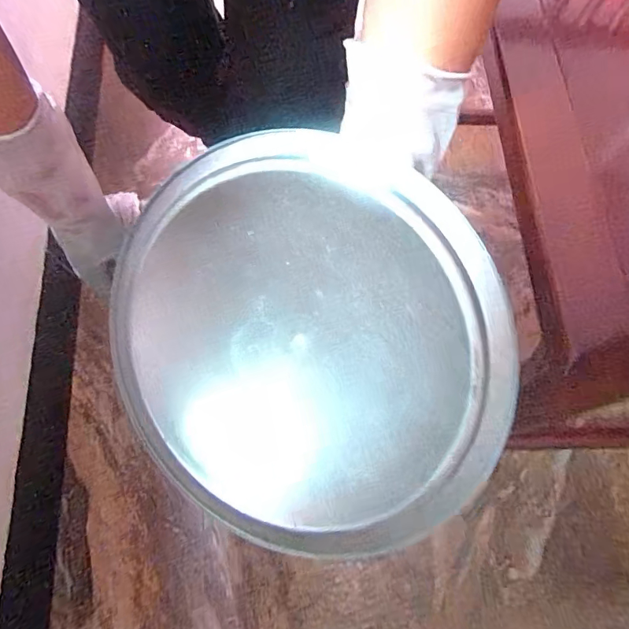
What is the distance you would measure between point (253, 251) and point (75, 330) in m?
0.571

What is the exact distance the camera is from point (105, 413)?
71.3 centimetres

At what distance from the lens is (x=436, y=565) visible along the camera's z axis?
64.7 centimetres

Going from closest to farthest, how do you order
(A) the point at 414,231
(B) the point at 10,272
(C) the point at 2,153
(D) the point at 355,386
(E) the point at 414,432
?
(A) the point at 414,231
(E) the point at 414,432
(D) the point at 355,386
(C) the point at 2,153
(B) the point at 10,272

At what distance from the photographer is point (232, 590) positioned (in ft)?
2.077

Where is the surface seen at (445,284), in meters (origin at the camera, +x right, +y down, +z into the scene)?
(0.072, -0.017, 0.244)

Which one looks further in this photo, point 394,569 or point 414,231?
point 394,569

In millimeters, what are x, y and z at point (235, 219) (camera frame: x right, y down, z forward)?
(-52, -64, 297)

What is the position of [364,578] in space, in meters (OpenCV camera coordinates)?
(0.069, 0.362, 0.635)

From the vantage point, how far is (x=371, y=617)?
61.8 centimetres

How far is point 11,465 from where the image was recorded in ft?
1.859

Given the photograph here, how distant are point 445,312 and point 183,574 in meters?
0.583

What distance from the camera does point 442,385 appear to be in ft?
0.863

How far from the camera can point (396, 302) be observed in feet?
0.903

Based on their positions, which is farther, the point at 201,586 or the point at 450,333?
the point at 201,586

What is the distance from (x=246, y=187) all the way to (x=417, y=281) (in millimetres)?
121

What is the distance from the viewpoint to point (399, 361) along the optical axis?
284 mm

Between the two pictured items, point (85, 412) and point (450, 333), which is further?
point (85, 412)

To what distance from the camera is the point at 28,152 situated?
0.349 m

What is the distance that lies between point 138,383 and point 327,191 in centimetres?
19.7

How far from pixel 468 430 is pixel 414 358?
0.051 m

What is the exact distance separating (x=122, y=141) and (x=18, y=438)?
63.5 cm

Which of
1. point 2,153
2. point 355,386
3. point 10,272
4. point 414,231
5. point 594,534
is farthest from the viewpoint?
point 594,534
